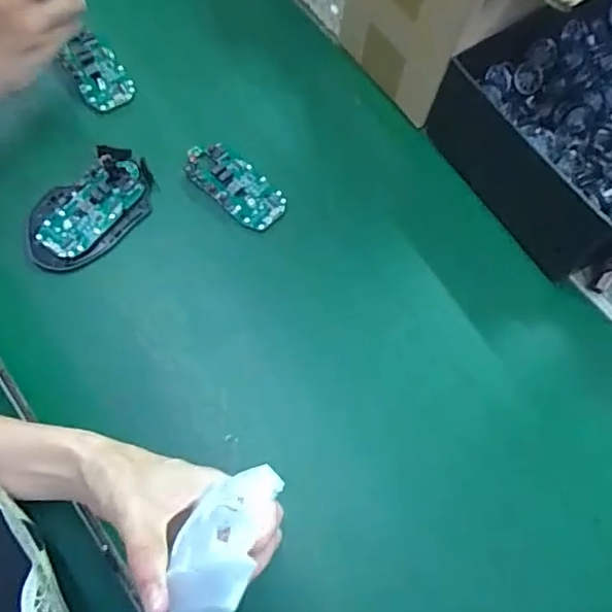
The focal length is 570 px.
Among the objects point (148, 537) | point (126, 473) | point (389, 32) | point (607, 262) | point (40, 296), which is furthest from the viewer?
point (40, 296)

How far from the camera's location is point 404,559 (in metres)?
0.533

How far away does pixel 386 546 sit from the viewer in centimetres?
54.1

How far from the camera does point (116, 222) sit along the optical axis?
1.519 ft

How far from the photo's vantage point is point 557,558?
0.489 metres

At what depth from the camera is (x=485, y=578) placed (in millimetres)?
506

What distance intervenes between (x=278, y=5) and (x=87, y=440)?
0.448 m

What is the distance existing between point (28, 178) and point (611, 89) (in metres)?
0.512

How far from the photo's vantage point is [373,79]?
1.721 feet

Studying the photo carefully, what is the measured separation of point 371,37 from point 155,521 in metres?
0.412

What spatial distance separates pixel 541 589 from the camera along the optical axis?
48.7 cm

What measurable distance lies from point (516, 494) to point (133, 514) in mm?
360

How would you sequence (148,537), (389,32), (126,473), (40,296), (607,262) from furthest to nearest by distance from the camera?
(40,296) → (389,32) → (607,262) → (126,473) → (148,537)

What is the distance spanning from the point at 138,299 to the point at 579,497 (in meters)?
0.430

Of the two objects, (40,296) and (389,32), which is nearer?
(389,32)

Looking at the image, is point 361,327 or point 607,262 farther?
point 361,327

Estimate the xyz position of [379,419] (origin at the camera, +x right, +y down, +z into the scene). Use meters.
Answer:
(0.071, 0.110, 0.555)

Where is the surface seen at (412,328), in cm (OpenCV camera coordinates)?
(9.8, 2.0, 52.8)

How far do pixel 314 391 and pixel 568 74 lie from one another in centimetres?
36.1

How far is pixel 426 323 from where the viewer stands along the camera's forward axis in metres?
0.522

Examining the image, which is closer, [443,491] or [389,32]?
[389,32]

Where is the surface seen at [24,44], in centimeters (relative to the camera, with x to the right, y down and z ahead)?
(-21.1, -19.5, 42.8)

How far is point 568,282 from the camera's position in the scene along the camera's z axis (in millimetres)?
479
